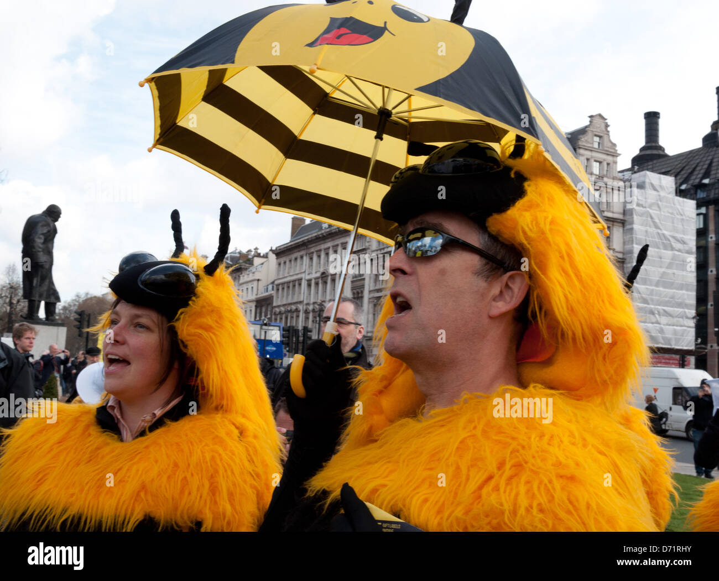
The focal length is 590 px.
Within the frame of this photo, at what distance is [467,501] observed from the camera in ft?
4.65

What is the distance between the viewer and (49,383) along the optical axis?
6211mm

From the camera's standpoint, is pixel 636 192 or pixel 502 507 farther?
pixel 636 192

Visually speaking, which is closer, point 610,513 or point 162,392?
point 610,513

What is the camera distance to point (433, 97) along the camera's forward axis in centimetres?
155

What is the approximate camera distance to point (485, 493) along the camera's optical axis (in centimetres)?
140

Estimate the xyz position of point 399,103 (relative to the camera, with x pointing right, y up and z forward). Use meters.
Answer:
(0.18, 0.83, 2.63)

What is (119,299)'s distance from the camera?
261 cm

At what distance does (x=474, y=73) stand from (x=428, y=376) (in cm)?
88

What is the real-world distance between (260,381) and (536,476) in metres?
1.58

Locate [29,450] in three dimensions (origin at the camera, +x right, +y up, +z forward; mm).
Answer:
(-1392, -676, 2480)

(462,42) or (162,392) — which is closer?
(462,42)

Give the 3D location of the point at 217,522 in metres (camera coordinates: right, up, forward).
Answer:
(-0.53, -0.87, 2.20)

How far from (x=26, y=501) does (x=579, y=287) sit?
2.19 meters

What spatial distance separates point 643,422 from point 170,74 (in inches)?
94.2

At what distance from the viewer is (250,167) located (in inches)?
116

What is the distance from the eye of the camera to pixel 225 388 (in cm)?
247

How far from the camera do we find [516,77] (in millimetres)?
1727

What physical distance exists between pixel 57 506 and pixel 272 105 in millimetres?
1970

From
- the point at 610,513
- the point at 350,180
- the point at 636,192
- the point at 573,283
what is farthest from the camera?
the point at 636,192

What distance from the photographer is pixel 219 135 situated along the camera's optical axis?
9.26ft

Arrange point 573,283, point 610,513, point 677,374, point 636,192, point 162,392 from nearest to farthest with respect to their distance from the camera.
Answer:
point 610,513, point 573,283, point 162,392, point 677,374, point 636,192
